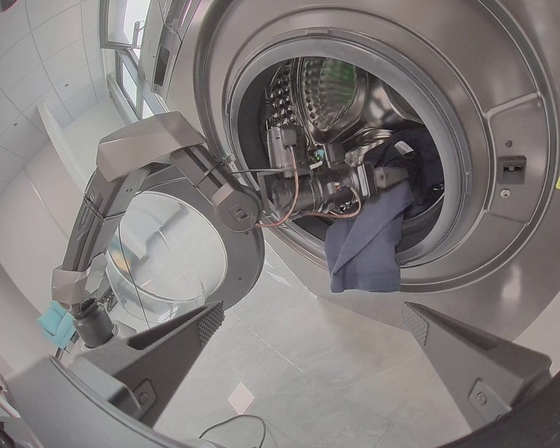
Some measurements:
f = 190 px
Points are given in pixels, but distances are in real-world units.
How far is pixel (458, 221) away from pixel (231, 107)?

28.8 centimeters

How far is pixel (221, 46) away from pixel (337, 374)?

68.7 centimeters

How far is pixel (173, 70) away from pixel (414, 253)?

44.3 centimeters

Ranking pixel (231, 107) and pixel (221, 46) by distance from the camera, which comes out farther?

pixel (231, 107)

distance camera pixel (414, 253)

20.3 centimeters

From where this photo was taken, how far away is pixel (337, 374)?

42.4 centimeters

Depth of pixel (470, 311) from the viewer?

19.0 centimeters

